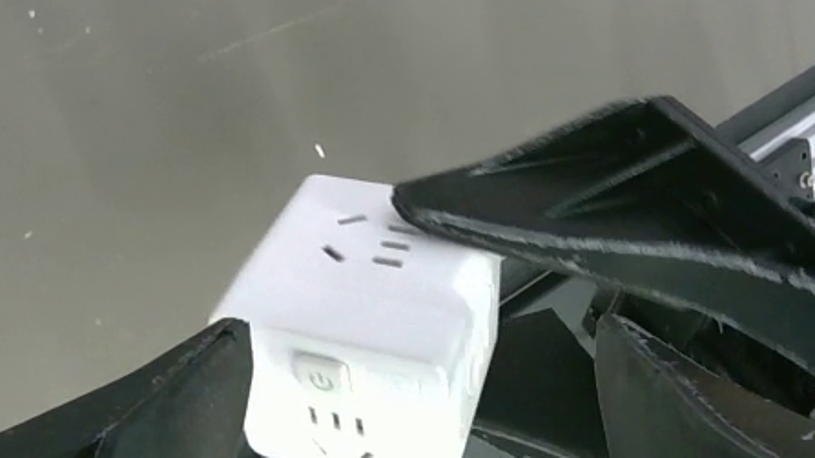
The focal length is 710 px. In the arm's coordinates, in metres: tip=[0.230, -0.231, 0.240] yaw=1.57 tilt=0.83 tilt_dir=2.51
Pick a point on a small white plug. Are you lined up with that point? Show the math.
Small white plug: pixel (372, 314)
Spot straight below the gripper: (389, 316)
Offset right in the picture ≈ -0.002 m
Offset up in the picture ≈ 0.000 m
Picture right, in the arm's axes = (cos(yaw), sin(yaw)) = (cos(1.57), sin(1.57)) = (0.001, 1.000)
Picture up, in the arm's axes = (-sin(yaw), cos(yaw)) = (-1.000, 0.001)
Move = offset right × picture right + offset up × picture up = -0.002 × (0.001, 1.000) + 0.000 × (-1.000, 0.001) = (0.000, -0.002) m
New position = tip + move = (0.230, -0.231) + (0.000, -0.002) = (0.230, -0.233) m
Distance to move = √(0.000² + (-0.002)²) = 0.002 m
Lined up (within 0.02 m)? 0.002 < 0.02, so yes
